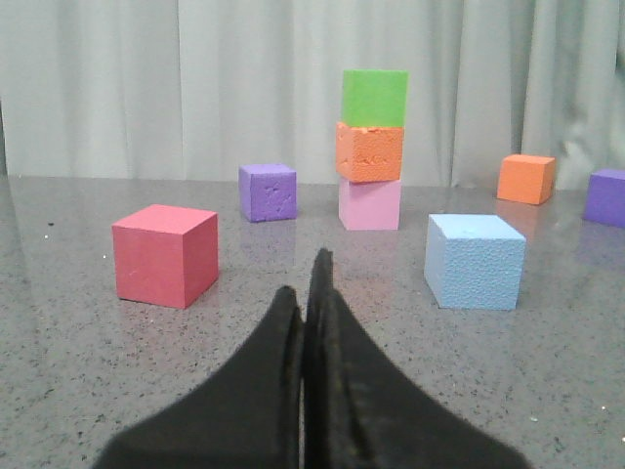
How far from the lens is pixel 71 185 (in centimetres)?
74.5

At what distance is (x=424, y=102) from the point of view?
764mm

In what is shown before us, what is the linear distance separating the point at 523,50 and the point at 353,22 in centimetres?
26.8

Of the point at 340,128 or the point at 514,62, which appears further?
the point at 514,62

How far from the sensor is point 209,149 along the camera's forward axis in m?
0.781

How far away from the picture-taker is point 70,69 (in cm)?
75.9

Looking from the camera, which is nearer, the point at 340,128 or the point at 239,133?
the point at 340,128

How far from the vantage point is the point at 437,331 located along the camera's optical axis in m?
0.346

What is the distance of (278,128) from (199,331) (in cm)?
48.8

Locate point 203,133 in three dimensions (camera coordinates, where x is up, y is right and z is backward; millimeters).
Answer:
(128, -177, -774)

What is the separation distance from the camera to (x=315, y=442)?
0.079 meters

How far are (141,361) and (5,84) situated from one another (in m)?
0.677

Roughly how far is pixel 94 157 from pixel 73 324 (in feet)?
1.695

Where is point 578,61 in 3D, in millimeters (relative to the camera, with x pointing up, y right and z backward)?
(238, 416, -757)

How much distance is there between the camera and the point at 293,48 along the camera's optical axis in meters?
0.747

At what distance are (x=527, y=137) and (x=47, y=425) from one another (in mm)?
744

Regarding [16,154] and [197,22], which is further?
[16,154]

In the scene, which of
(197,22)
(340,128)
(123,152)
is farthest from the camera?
(123,152)

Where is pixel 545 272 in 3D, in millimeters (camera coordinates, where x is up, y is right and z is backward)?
(-56, 219, -455)

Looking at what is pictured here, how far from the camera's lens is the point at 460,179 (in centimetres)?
78.8

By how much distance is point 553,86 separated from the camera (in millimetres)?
749

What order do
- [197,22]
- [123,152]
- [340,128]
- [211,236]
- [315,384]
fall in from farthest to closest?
[123,152], [197,22], [340,128], [211,236], [315,384]

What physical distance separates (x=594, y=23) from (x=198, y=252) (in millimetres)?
702
